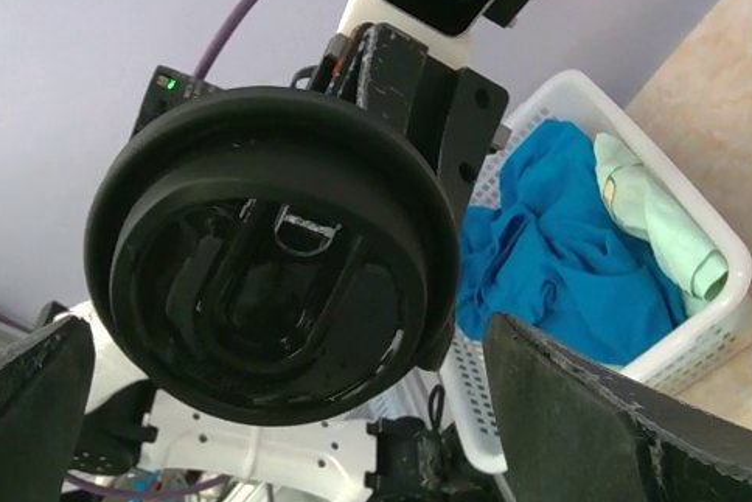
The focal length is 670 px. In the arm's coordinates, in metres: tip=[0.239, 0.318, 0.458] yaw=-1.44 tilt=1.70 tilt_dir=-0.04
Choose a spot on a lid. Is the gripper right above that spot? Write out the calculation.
Lid: at (272, 254)
Going straight down, the gripper lands at: (288, 325)
Gap right in the picture ≈ 0.013 m (measured parallel to the ground, though from here the point appears left of the landing spot)
Gap up in the picture ≈ 0.001 m
Picture right, in the arm's axes = (cos(yaw), sin(yaw)) = (cos(-1.44), sin(-1.44)) = (0.130, -0.991)
Picture up, in the arm's axes = (-sin(yaw), cos(yaw)) = (0.991, 0.130)
Move = gap right * picture right + gap up * picture up = 0.013 * (0.130, -0.991) + 0.001 * (0.991, 0.130) = (0.003, -0.013) m
Target = tip + move = (0.239, 0.318) + (0.003, -0.013) = (0.242, 0.305) m
Distance to move = sqrt(0.003^2 + (-0.013)^2) = 0.013 m
Lined up (within 0.02 m)? 0.013 < 0.02, so yes
